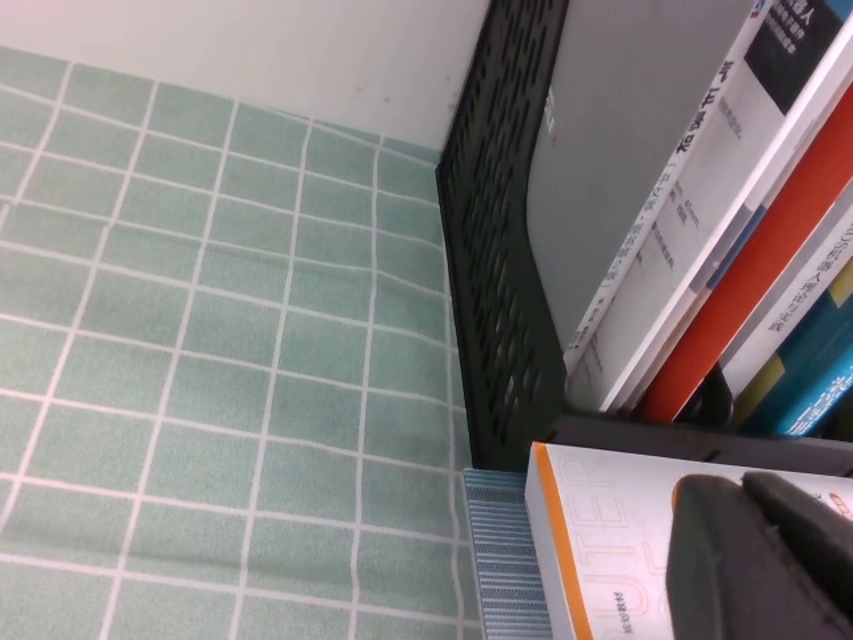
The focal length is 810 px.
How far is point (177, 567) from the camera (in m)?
0.344
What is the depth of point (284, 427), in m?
0.407
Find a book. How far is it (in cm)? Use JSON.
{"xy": [797, 59], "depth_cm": 22.6}
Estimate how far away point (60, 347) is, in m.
0.395
